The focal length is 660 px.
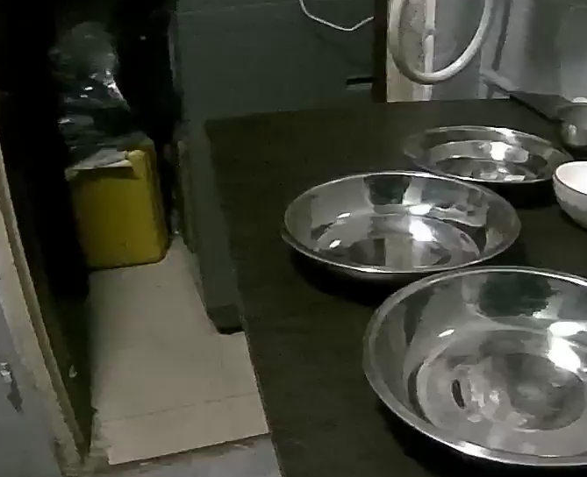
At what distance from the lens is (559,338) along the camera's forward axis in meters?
0.337

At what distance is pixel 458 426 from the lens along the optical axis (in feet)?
0.938

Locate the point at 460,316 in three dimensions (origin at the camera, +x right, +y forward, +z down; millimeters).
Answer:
(91, 350, 42)

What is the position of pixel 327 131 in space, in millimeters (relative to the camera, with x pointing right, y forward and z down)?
(34, 702, -115)

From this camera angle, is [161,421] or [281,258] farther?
[161,421]

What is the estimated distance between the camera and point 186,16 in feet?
4.193

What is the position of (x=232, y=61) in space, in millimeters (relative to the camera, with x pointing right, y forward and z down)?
(-137, 1336, -368)

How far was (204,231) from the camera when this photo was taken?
1.518 m

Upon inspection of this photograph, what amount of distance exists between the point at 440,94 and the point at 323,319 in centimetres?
77.6

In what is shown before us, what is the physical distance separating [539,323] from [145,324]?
4.810ft

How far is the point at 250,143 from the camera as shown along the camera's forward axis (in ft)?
2.211

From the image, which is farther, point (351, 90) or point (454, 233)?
point (351, 90)

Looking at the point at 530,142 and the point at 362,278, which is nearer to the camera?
the point at 362,278

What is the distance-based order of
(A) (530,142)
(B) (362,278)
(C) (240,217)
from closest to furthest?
(B) (362,278) < (C) (240,217) < (A) (530,142)

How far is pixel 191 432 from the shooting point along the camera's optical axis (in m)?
1.329

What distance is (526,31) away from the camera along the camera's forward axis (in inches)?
35.29

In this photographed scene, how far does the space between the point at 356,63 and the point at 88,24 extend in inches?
35.28

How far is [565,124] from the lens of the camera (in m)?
0.586

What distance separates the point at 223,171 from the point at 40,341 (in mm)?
685

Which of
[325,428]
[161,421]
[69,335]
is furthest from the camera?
[69,335]

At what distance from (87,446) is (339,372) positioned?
110.5cm

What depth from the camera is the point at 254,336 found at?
1.219ft

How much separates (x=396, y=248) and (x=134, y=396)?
1143mm
